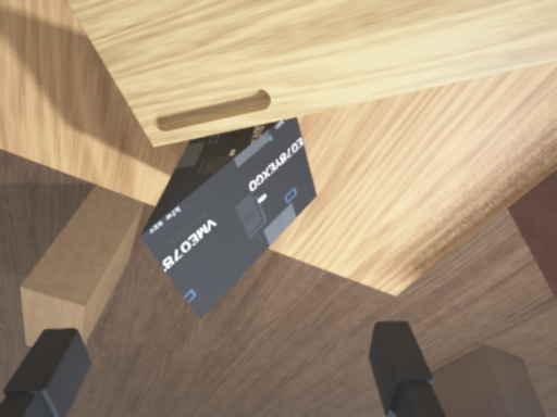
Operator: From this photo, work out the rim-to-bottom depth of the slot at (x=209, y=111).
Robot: 0.5 cm.
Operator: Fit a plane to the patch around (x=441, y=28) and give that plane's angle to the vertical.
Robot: 90°.
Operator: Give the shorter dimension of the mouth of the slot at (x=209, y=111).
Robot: 1.0 cm.
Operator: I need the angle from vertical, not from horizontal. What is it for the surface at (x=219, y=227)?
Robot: 34°.
